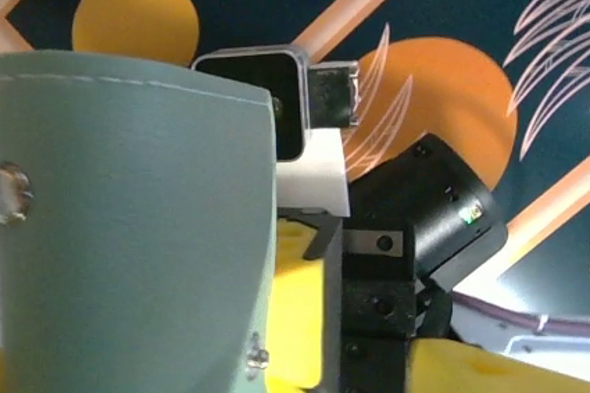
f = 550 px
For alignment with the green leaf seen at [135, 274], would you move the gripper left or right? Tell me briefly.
Left!
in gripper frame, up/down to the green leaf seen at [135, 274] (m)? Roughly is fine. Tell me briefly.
Nudge it 0.03 m up.
